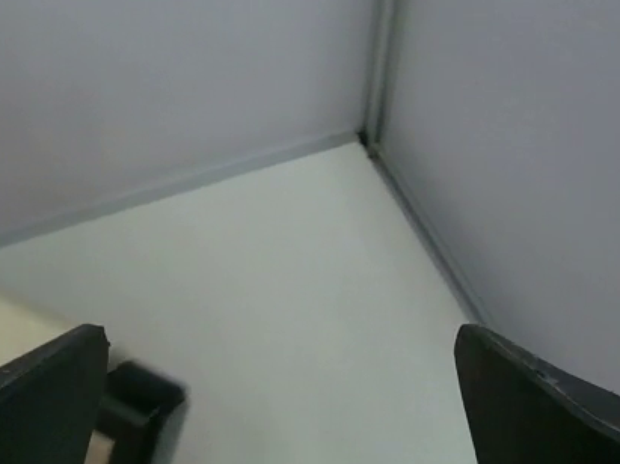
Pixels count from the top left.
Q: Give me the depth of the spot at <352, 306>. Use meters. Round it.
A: Roughly 0.68 meters.
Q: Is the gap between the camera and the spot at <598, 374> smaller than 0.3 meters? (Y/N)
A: N.
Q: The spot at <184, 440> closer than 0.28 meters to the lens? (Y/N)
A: N.
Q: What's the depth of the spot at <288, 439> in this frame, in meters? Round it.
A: Roughly 0.59 meters.
